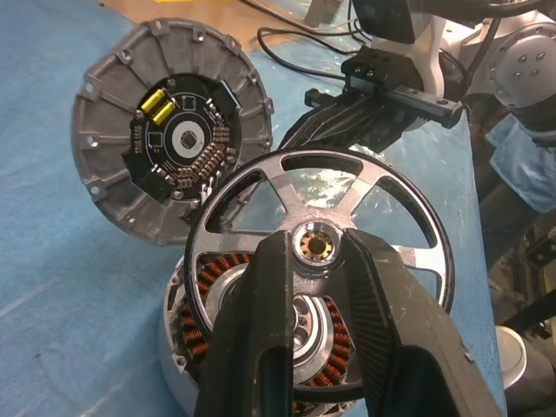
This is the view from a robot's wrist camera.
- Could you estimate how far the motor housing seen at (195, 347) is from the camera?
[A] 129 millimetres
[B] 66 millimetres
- [A]
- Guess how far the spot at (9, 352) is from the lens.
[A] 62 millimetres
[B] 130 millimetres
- [B]
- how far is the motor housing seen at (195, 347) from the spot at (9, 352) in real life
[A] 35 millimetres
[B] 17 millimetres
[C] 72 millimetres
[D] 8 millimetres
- [C]
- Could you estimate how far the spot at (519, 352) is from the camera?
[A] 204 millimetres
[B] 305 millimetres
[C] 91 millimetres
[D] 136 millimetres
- [B]
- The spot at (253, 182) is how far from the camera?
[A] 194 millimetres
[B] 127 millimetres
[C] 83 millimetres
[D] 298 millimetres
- [B]
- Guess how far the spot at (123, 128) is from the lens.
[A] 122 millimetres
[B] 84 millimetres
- [A]
